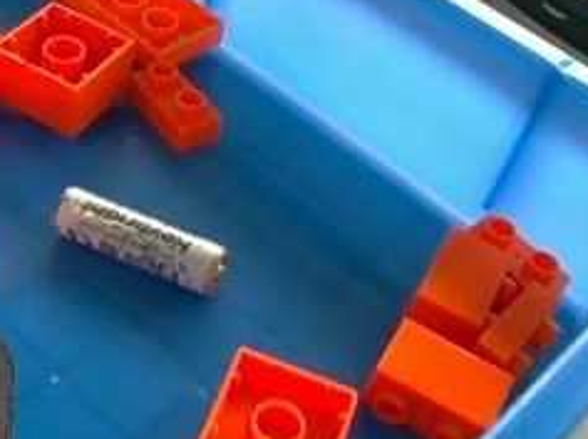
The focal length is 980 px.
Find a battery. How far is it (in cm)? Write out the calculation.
Position in the image: (140, 239)
Endpoints: (58, 209), (221, 275)
Apparent size = √((221 - 58)² + (275 - 209)²) = 176 px
Physical size ≈ 4.6 cm
Depth = focal length × physical size / apparent size = 980 × 4.6 / 176 = 25.6 cm
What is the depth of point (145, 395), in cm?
23.2
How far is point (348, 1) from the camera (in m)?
0.283
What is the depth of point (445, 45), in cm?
26.8
